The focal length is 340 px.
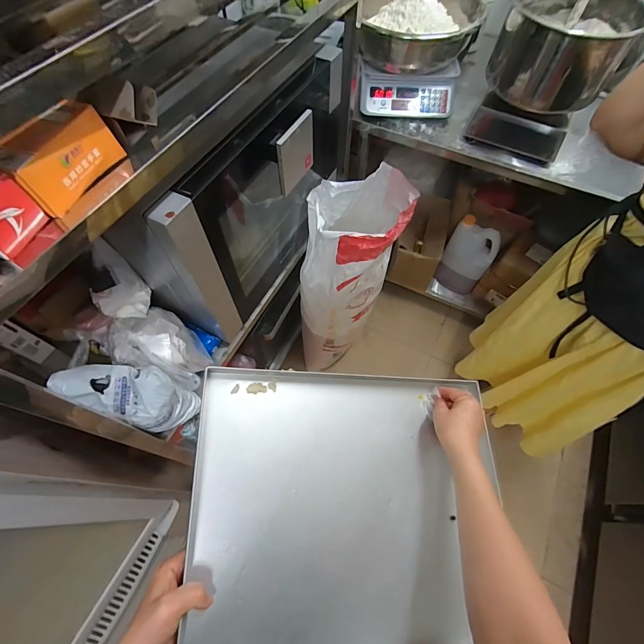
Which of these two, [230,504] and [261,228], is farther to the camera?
[261,228]

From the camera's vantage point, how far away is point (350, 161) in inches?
44.50

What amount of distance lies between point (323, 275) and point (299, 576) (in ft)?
2.346

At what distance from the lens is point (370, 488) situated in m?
0.489

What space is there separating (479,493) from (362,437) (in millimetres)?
167

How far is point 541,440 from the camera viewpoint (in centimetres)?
100.1

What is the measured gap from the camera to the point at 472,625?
0.346 metres

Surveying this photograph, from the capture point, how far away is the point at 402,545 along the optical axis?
1.558ft

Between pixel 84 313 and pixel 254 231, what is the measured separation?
18.63 inches

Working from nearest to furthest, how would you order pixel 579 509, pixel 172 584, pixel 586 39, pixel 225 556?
pixel 172 584 < pixel 225 556 < pixel 586 39 < pixel 579 509

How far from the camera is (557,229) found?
1.185 m

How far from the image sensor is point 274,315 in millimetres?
1091

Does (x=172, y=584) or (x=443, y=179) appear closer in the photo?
(x=172, y=584)

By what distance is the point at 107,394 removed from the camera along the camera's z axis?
0.657m

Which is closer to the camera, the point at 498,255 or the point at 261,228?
the point at 261,228

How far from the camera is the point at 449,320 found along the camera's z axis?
1.603 meters

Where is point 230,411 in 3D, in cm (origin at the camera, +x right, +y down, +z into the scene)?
(-12.3, 12.1, 45.8)

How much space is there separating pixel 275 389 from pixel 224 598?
0.805 feet

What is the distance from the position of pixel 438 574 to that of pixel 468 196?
1282mm

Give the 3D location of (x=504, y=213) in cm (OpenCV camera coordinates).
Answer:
(68.1, -40.5, 126.6)

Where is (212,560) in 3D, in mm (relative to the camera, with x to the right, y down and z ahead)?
(-128, 280, 399)

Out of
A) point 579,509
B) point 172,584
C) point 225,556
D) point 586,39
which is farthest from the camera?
point 579,509

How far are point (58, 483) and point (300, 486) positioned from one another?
478mm
